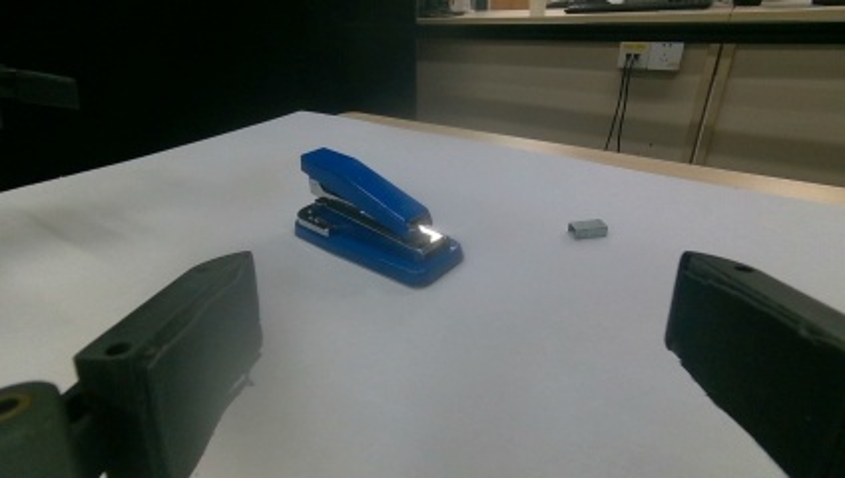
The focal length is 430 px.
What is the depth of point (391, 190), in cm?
28.9
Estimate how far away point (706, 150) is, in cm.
133.1
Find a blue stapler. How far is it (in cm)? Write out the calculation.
Pixel: (365, 222)
Edges: (356, 261), (392, 185)
Size in pixels = √((392 - 356)² + (261 - 185)²) = 84 px
True size ≈ 5.6 cm
Distance from the camera = focal length × true size / size in pixels = 430 × 5.6 / 84 = 28.7 cm
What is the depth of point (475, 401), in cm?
19.2
